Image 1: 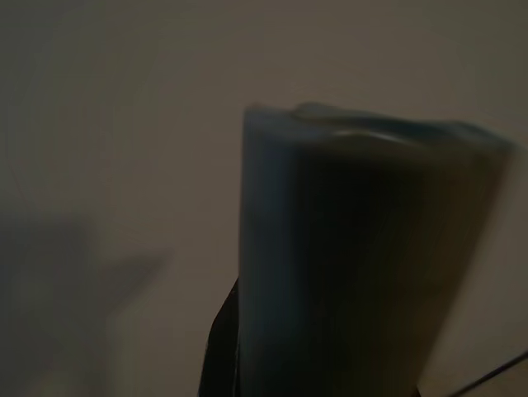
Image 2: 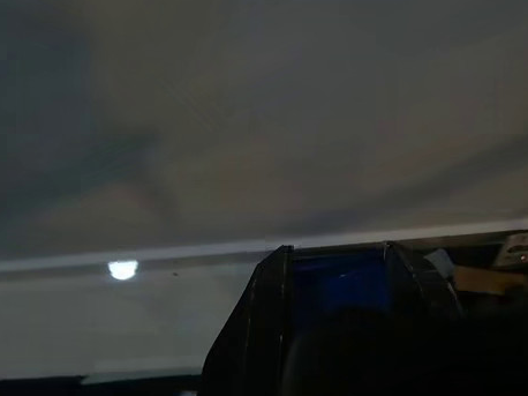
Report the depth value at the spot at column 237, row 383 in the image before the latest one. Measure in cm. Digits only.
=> 6.6
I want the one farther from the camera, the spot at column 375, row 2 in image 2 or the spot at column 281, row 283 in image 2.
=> spot at column 375, row 2 in image 2
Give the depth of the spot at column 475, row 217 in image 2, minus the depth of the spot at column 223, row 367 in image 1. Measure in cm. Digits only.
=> 46.2
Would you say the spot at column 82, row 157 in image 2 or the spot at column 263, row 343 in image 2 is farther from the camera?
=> spot at column 82, row 157 in image 2
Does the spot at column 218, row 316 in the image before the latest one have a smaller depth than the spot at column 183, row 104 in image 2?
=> yes
